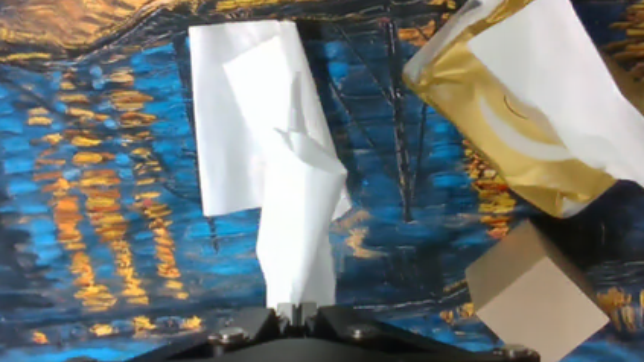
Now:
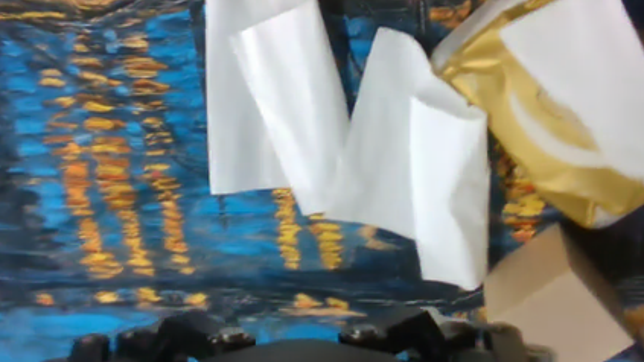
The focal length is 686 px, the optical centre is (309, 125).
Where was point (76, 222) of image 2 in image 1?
[69, 257]
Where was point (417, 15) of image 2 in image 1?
[387, 37]
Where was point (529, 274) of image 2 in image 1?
[507, 267]
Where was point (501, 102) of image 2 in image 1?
[472, 108]
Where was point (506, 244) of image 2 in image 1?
[483, 242]
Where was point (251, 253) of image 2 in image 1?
[244, 272]
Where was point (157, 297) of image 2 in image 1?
[153, 325]
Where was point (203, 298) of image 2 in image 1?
[198, 322]
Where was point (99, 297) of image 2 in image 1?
[95, 330]
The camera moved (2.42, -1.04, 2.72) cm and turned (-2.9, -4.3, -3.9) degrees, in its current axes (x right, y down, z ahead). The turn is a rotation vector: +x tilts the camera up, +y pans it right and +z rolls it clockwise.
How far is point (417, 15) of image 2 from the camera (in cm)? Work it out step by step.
In image 1: (387, 37)
Lens distortion: small
Without the rotation = (387, 37) rotated by (2.9, 4.3, 3.9) degrees = (448, 8)
Disparity in x = 448 - 417 = 31 px
Pixels from centre = 448 - 309 = 139 px
Depth = (focal length * move right - pixels from centre * move ahead) / disparity = (686 * 2.42 - 139 * 2.72) / 31 = (1660.12 - 378.08) / 31 = 1282.04 / 31 = 41.4 cm
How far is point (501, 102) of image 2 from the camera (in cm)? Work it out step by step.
In image 1: (472, 108)
Lens distortion: small
Without the rotation = (472, 108) rotated by (2.9, 4.3, 3.9) degrees = (530, 86)
Disparity in x = 530 - 501 = 29 px
Pixels from centre = 530 - 309 = 221 px
Depth = (focal length * move right - pixels from centre * move ahead) / disparity = (686 * 2.42 - 221 * 2.72) / 29 = (1660.12 - 601.12) / 29 = 1059 / 29 = 36.5 cm
